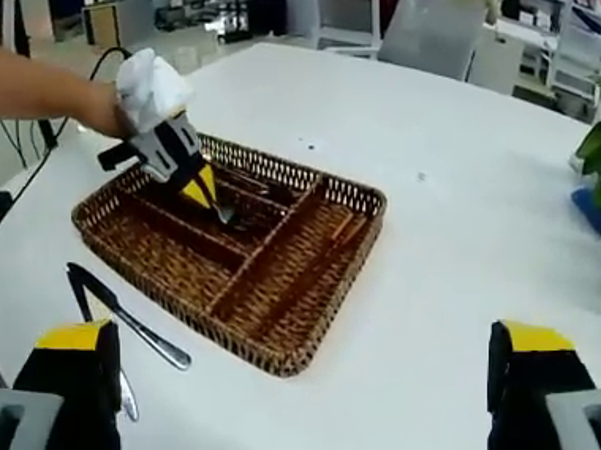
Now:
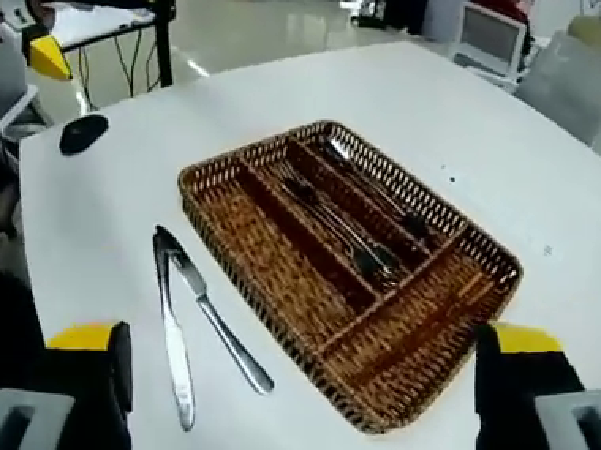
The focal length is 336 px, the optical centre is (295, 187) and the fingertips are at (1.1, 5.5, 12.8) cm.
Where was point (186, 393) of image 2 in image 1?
[126, 389]
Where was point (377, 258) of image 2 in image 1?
[249, 230]
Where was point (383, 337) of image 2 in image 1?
[271, 291]
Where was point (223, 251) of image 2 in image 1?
[120, 263]
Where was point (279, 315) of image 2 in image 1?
[176, 299]
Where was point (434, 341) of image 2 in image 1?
[321, 282]
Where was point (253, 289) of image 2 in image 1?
[150, 285]
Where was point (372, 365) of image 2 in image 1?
[268, 317]
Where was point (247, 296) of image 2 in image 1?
[147, 292]
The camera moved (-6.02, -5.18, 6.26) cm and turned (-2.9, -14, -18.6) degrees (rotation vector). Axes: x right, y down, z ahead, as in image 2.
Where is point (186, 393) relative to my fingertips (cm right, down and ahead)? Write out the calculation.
In image 1: (126, 389)
Lens distortion: too large to triangulate
Depth ~ 24.6 cm
Right of the camera ~ -9.6 cm
Down from the camera ~ 18.3 cm
From the fingertips = (right, down, depth) - fingertips = (-9.6, 18.3, 24.6) - (1.1, 5.5, 12.8) = (-10.7, 12.8, 11.8) cm
Would closing now pinch that exact spot? no
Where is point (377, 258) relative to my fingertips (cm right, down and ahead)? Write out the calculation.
In image 1: (249, 230)
Lens distortion: too large to triangulate
Depth ~ 37.3 cm
Right of the camera ~ 9.5 cm
Down from the camera ~ 8.1 cm
From the fingertips = (right, down, depth) - fingertips = (9.5, 8.1, 37.3) - (1.1, 5.5, 12.8) = (8.4, 2.6, 24.5) cm
Would closing now pinch that exact spot? no
